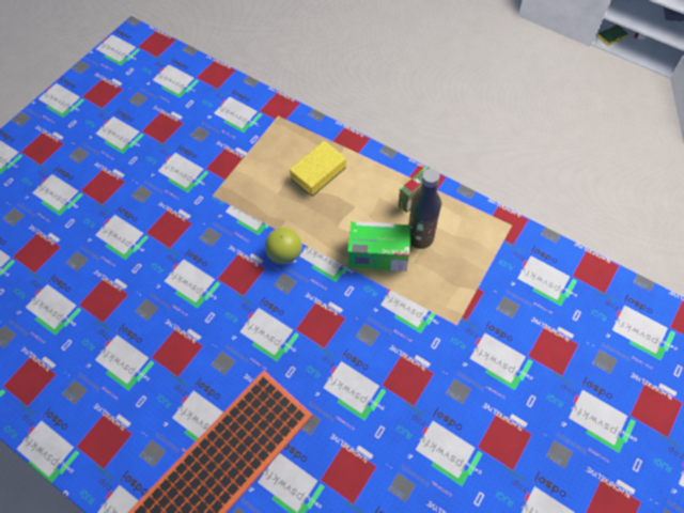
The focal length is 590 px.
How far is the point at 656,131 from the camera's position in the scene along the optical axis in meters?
2.385

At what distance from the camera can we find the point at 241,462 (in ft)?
3.472

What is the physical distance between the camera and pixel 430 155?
2.370m

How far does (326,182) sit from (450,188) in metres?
0.281

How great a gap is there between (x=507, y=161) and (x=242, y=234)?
4.616 feet

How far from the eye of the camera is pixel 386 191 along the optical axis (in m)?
1.333

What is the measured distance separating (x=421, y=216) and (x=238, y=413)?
511 mm

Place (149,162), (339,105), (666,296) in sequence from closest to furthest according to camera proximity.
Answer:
(666,296) → (149,162) → (339,105)

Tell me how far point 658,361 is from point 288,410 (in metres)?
0.718

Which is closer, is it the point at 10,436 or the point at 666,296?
the point at 10,436

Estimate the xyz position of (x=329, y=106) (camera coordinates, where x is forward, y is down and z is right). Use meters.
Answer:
(2.506, -0.641, -0.052)

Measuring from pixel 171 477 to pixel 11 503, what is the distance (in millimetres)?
1117

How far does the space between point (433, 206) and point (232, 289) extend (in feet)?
1.478

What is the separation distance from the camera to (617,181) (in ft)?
7.492

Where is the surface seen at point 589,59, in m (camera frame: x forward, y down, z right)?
(2.577, -0.865, 1.086)

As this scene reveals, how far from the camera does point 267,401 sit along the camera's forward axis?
1.107 m

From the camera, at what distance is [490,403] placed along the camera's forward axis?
1108mm

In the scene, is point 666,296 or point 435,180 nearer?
point 435,180

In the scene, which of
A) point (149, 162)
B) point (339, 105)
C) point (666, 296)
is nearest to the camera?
point (666, 296)

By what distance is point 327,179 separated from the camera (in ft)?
4.362

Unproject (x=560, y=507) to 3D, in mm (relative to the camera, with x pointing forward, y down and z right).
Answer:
(1022, 436, 380)

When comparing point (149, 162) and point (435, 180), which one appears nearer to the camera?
point (435, 180)

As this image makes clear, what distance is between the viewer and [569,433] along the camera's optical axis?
1078 millimetres
